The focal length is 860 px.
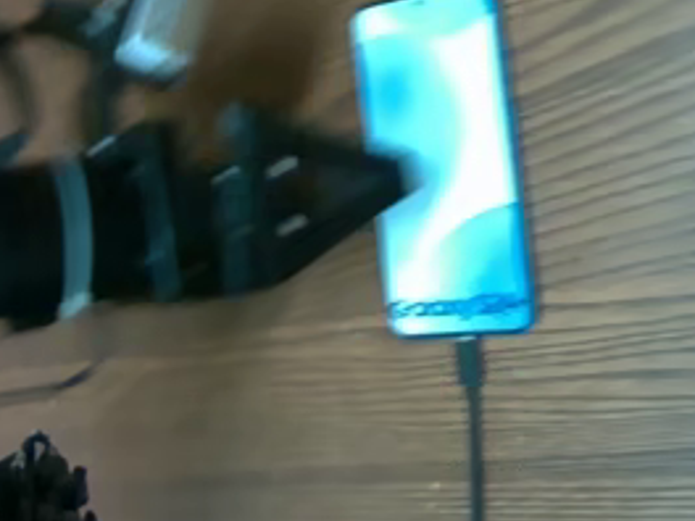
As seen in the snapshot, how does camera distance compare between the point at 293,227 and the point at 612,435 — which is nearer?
the point at 293,227

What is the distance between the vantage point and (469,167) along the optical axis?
376 mm

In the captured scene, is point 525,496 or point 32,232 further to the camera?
point 525,496

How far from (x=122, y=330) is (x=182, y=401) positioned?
59 mm

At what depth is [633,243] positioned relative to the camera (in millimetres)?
345

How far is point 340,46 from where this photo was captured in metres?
0.420

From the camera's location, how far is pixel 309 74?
1.420ft

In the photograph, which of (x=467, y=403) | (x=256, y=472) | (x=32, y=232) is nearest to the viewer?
(x=32, y=232)

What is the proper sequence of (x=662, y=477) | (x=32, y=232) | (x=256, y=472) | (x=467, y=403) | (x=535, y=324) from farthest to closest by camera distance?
(x=256, y=472) → (x=467, y=403) → (x=535, y=324) → (x=662, y=477) → (x=32, y=232)

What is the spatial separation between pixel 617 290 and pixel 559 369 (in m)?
0.046

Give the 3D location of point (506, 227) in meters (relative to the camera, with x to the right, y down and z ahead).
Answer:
(0.070, -0.014, 0.369)

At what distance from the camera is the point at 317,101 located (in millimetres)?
432

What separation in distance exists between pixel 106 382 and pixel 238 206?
0.271 meters

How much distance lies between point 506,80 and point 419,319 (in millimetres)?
118

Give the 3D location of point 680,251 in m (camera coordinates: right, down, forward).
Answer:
(0.136, -0.003, 0.333)

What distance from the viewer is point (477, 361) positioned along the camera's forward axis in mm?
395

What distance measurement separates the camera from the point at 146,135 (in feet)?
1.052

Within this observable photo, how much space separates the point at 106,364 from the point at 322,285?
168mm

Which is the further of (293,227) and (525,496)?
(525,496)

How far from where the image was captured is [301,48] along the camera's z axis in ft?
1.424

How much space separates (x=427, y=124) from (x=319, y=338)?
12.8cm

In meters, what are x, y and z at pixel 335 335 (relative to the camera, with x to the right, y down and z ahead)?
(-0.004, 0.037, 0.443)

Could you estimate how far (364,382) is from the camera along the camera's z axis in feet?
1.429
